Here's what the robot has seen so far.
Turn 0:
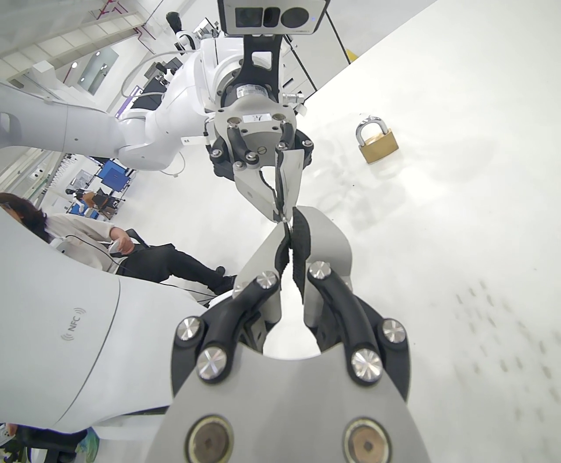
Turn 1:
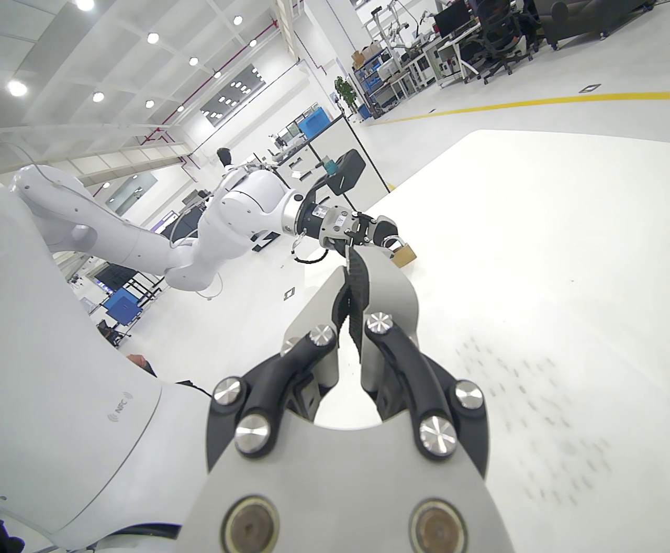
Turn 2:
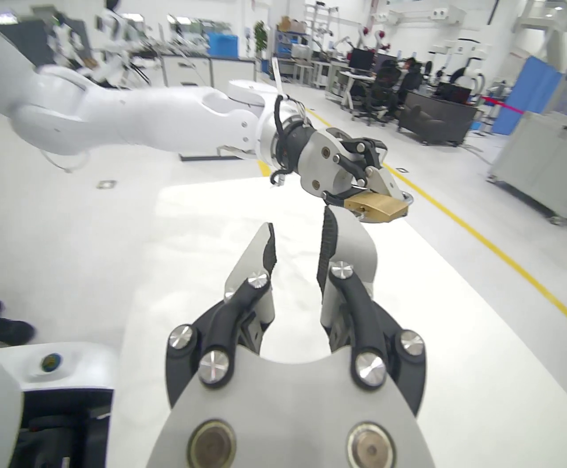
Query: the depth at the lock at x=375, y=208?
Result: 19.1 cm
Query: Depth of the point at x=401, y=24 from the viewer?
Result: 512.5 cm
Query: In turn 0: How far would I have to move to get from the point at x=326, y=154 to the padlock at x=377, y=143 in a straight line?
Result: 11.3 cm
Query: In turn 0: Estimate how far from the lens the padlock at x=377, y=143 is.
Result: 27.7 cm
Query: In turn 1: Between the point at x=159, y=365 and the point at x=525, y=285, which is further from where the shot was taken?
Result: The point at x=159, y=365
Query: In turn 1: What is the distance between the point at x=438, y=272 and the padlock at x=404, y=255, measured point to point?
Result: 7.2 cm
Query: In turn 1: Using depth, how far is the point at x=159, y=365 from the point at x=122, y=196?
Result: 468.6 cm
